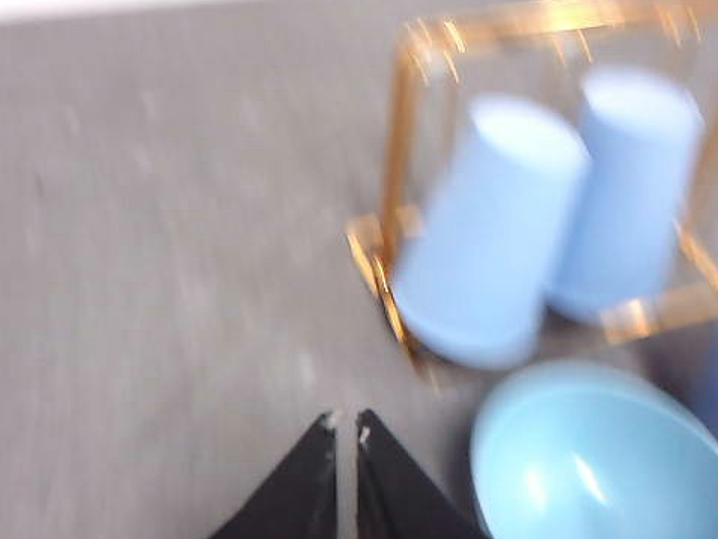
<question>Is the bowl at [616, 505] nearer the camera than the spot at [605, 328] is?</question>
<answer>Yes.</answer>
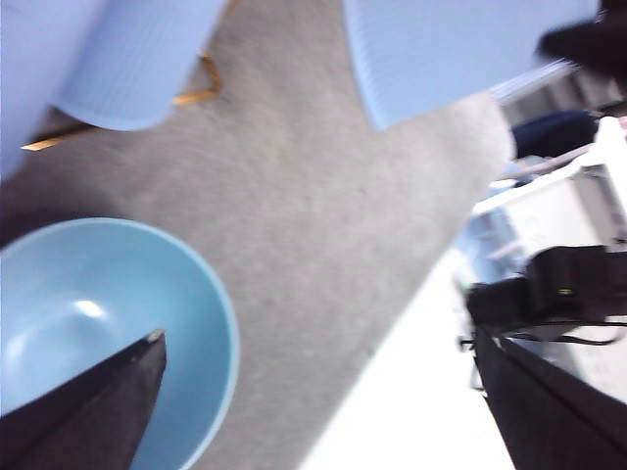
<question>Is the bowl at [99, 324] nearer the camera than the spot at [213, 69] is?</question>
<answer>Yes.</answer>
